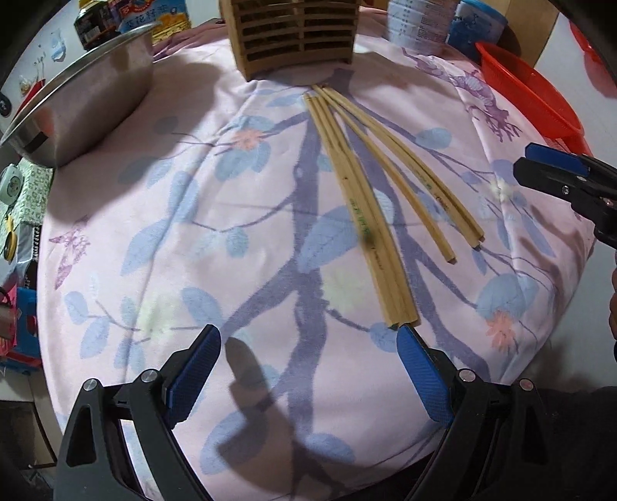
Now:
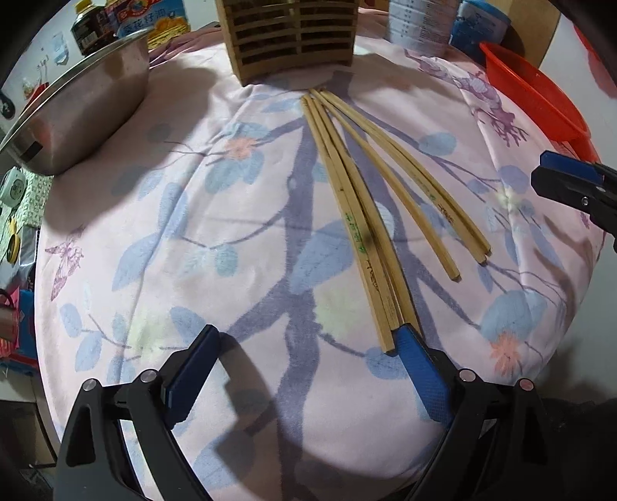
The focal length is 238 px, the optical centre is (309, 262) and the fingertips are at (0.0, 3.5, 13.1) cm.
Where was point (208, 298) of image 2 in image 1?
[220, 278]
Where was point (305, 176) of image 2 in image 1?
[310, 165]
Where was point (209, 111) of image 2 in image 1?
[215, 105]
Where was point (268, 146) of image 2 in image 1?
[274, 138]
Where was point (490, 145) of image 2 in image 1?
[484, 140]
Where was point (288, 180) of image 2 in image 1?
[295, 169]
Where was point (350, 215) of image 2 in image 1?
[354, 201]
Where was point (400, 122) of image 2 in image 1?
[398, 117]
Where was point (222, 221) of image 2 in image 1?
[232, 206]
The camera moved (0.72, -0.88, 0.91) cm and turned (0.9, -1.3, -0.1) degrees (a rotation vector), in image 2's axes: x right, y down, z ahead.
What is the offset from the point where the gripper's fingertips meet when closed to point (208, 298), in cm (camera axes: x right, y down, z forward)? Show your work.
Match in image 1: (220, 278)
Lens distortion: too large to triangulate
Depth by eye ≈ 12.2 cm
Right of the camera ≈ -5.6 cm
Down from the camera ≈ 2.0 cm
Offset = (right, down, depth) - fingertips = (-5.6, 2.0, 12.2) - (0.0, 3.5, 13.1) = (-5.6, -1.5, -0.9) cm
Between the fingers? no
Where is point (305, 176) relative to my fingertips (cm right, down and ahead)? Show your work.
Match in image 1: (310, 165)
Lens distortion: small
Without the rotation = (310, 165) rotated by (-0.9, 1.3, 0.1) degrees = (316, 169)
Shift in x = 316 - 305 = 11 px
Pixels from centre = 316 - 309 = 7 px
Depth = (focal length · move right - pixels from centre · move ahead) / shift = (238 · 0.72 - 7 · 0.91) / 11 = (171.36 - 6.37) / 11 = 164.99 / 11 = 15.0 cm
Right of the camera ≈ -0.3 cm
Down from the camera ≈ -5.7 cm
Offset = (right, down, depth) - fingertips = (-0.3, -5.7, 15.0) - (0.0, 3.5, 13.1) = (-0.3, -9.2, 1.9) cm
Between the fingers? no
